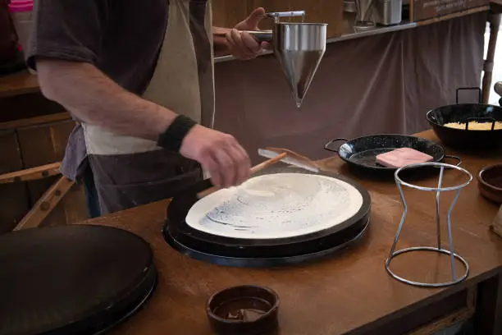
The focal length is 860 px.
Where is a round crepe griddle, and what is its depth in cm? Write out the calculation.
Position in the image: (262, 246)
Edge pixels: (166, 240), (364, 230)
Size in pixels = √((364 - 166)² + (240 - 230)²) = 198 px
True size ≈ 39.2 cm
Distance = focal length · true size / size in pixels = 860 · 39.2 / 198 = 170.3 cm
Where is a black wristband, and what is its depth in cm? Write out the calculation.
Position in the image: (175, 133)
Edge pixels: (163, 147), (189, 118)
Size in pixels = √((189 - 163)² + (147 - 118)²) = 39 px
True size ≈ 7.8 cm
Distance = focal length · true size / size in pixels = 860 · 7.8 / 39 = 172.0 cm
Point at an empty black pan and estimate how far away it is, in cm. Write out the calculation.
Position in the image: (381, 145)
Edge pixels: (326, 149), (458, 157)
Size in pixels = √((458 - 326)² + (157 - 149)²) = 132 px
True size ≈ 34.7 cm
Distance = focal length · true size / size in pixels = 860 · 34.7 / 132 = 226.1 cm
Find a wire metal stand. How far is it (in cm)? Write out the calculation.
Position in the image: (438, 223)
Edge pixels: (428, 286), (433, 162)
Size in pixels = √((433 - 428)² + (286 - 162)²) = 124 px
True size ≈ 23.2 cm
Distance = focal length · true size / size in pixels = 860 · 23.2 / 124 = 160.9 cm
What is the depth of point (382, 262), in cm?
169.1
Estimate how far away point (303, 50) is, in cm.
184.9
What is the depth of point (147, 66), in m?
2.009
